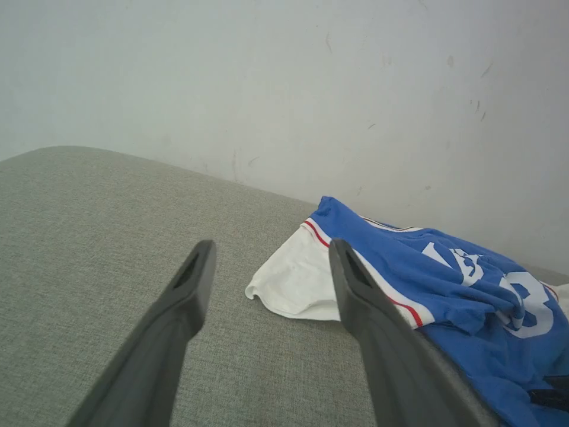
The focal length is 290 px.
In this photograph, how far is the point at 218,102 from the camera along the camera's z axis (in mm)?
545

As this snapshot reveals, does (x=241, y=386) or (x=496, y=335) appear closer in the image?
(x=241, y=386)

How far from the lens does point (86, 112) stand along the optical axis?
22.73 inches

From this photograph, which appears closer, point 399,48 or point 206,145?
point 399,48

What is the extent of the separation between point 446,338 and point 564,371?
11.6 cm

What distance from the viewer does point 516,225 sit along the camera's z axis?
1.983ft

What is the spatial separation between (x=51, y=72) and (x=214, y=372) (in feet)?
2.153

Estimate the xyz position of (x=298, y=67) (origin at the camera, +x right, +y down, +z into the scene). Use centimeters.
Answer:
(2.4, -25.3, 50.2)

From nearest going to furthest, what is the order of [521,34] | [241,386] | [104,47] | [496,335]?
[241,386] < [496,335] < [521,34] < [104,47]

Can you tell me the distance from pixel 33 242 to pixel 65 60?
0.463 metres

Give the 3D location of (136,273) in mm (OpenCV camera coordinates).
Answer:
(-126, 51, 248)

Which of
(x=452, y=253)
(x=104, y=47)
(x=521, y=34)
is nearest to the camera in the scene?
(x=452, y=253)

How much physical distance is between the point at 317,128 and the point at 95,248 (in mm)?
418

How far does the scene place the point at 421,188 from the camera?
58.8 cm

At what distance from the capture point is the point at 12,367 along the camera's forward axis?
17.1cm

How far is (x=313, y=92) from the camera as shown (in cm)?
51.9

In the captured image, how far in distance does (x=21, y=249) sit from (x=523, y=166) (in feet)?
2.471

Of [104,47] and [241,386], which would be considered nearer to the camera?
[241,386]

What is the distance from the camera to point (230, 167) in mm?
608

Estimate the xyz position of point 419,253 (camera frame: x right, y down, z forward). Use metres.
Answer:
(0.131, 0.039, 0.285)

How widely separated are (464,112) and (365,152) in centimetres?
18.1

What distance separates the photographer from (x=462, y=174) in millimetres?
564

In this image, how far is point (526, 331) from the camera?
27.4cm
